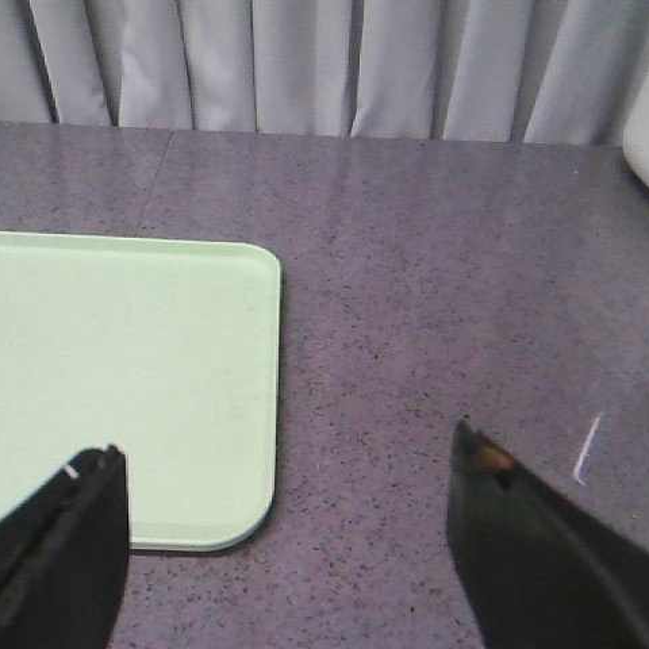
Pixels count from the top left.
Which way should the end effector shift to line up with the tray seen at (3, 352), left or right? Answer in a sentence. It's left for the tray seen at (3, 352).
